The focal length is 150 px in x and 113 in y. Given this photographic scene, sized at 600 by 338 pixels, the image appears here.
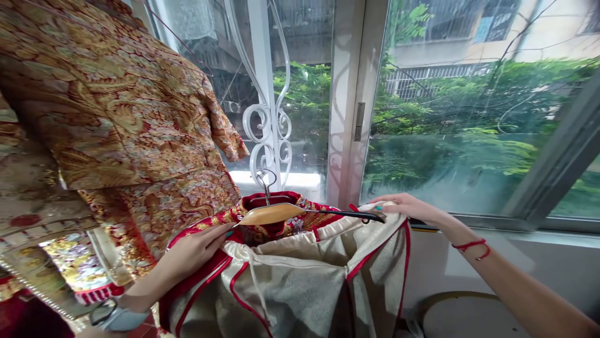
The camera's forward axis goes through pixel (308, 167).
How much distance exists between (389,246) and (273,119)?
0.446 m

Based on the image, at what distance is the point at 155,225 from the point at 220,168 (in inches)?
11.12

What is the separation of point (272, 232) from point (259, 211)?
99mm

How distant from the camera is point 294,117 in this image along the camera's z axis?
3398mm

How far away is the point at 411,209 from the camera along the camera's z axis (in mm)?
279

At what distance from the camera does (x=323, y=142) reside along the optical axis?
649 millimetres

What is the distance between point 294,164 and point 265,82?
47.2 cm

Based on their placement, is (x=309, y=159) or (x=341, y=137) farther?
(x=309, y=159)

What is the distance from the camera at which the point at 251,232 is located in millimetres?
334

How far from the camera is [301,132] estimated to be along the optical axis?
4.326 meters

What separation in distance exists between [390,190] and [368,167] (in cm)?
179.6

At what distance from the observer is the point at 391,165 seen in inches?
94.02

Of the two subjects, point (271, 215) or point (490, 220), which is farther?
point (490, 220)

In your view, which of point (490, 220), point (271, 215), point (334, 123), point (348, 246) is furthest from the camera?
point (490, 220)

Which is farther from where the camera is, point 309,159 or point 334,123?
point 309,159

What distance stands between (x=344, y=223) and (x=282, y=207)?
148 mm

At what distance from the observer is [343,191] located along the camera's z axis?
28.02 inches

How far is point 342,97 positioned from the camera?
1.784 ft

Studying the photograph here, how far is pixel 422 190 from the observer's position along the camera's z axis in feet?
2.267

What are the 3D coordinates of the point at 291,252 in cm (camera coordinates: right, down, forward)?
(-3.6, 24.4, 32.3)

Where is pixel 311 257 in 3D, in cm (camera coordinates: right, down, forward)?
(0.6, 26.6, 33.5)

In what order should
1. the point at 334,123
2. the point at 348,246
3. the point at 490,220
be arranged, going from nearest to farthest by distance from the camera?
the point at 348,246, the point at 334,123, the point at 490,220

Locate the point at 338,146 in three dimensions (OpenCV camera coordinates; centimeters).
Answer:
(12.3, -11.6, 62.4)
